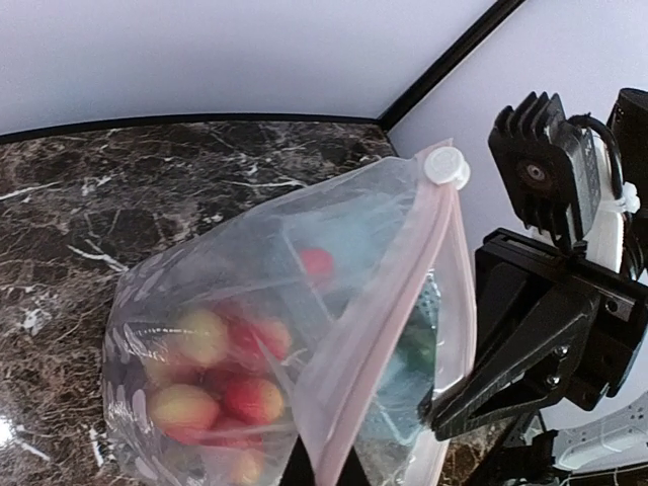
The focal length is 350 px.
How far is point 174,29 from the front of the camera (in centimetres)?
35.7

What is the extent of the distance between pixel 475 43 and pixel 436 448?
746 millimetres

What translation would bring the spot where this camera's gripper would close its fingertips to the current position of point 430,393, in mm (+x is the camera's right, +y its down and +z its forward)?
(43, 4, 30)

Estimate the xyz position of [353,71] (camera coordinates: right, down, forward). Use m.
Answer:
(0.073, -0.325, 0.595)

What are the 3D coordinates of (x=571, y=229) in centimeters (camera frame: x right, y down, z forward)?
(9.8, -0.6, 10.8)

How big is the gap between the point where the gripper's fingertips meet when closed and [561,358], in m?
0.110

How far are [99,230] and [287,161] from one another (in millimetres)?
311

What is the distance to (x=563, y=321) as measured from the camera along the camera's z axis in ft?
0.369

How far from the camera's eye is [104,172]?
38.2cm

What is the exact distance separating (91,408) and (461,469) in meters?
0.539

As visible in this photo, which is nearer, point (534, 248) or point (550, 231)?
point (550, 231)

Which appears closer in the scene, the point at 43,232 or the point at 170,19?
the point at 43,232

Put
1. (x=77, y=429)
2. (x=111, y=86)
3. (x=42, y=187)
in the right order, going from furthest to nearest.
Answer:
(x=111, y=86) → (x=42, y=187) → (x=77, y=429)

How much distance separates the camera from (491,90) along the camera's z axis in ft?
1.998

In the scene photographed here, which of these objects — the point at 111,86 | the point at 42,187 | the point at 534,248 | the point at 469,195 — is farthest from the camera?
the point at 469,195

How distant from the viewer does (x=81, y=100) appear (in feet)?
1.227

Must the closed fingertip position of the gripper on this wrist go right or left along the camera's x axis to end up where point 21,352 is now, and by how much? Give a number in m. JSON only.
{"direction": "left", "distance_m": 0.298}

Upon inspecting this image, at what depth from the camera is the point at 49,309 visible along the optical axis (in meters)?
0.285

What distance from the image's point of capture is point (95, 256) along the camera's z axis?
1.106 feet

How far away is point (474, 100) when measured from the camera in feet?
2.112

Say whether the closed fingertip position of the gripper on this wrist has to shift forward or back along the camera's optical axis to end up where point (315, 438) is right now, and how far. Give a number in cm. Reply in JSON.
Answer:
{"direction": "back", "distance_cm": 1.7}

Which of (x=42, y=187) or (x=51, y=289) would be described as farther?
(x=42, y=187)

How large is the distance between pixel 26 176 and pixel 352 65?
1.820 ft

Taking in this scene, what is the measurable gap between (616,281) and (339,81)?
0.598 meters

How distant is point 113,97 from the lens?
403mm

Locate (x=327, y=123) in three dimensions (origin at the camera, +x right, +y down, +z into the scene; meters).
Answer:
(0.025, -0.240, 0.659)

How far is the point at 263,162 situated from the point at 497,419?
18.75 inches
